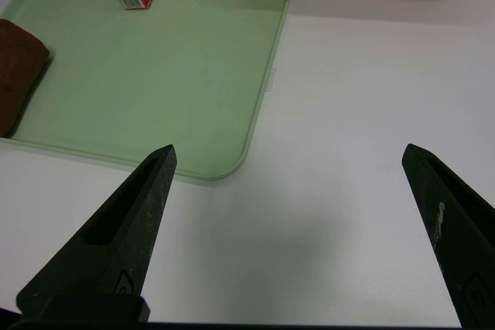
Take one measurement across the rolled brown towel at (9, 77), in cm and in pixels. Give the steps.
Real span ≈ 12.4 cm
Endpoints: (9, 21), (9, 136)
Span in the image = 136 - 21 = 115 px
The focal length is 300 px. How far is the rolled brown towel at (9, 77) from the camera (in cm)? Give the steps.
Distance from the camera = focal length * real span / span in the image = 300 * 12.4 / 115 = 32.3 cm
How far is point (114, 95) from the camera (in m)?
0.326
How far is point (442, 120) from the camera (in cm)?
27.0
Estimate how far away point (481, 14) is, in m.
0.313
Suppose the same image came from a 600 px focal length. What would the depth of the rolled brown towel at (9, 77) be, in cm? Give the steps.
Distance from the camera = focal length * real span / span in the image = 600 * 12.4 / 115 = 64.7 cm
